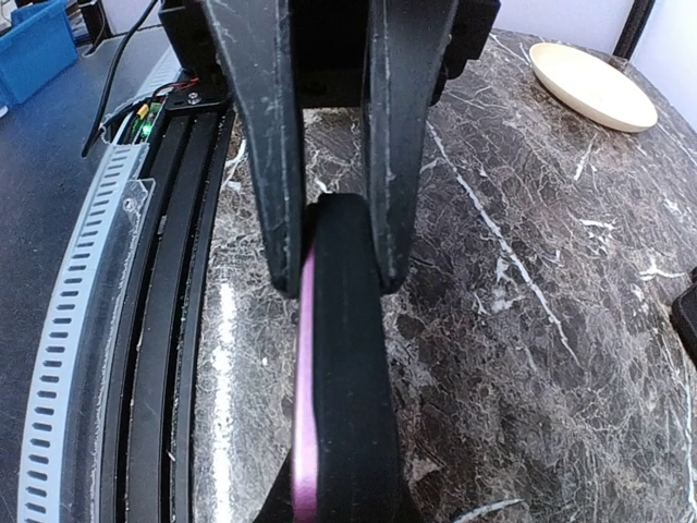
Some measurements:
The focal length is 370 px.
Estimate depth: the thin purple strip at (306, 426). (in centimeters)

5.0 centimeters

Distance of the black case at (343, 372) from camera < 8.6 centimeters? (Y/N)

Y

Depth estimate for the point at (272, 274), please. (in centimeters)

7.1 centimeters

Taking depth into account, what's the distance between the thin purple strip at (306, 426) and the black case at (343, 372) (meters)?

0.010 meters

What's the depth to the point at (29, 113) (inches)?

14.3 inches

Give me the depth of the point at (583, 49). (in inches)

19.7 inches

